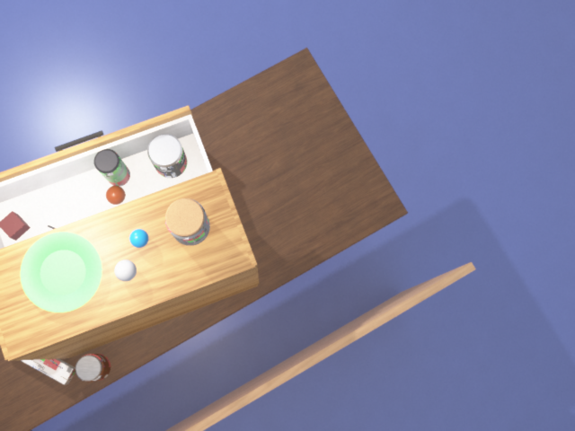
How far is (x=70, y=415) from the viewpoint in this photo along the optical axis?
2.563m

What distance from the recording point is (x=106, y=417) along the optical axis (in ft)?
8.416

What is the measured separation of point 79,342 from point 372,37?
1710 mm

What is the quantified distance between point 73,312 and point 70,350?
29.0 centimetres

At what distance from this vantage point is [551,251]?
8.891ft

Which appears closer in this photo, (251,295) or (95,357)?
(95,357)

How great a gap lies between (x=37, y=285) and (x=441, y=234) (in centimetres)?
161.3

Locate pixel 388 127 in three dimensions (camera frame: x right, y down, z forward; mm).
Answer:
(372, -326, 2775)

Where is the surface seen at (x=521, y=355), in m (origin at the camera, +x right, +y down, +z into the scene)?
(0.821, 0.490, 2.642)

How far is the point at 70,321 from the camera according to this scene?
1.484 metres

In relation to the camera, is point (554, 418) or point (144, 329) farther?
point (554, 418)

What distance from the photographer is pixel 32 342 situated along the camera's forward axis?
4.838 ft

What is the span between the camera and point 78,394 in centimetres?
190.0

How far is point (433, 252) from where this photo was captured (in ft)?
8.849

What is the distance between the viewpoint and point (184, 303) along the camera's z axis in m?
1.674

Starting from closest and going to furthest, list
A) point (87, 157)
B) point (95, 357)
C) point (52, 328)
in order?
point (52, 328) < point (87, 157) < point (95, 357)

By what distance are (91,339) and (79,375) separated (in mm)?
174
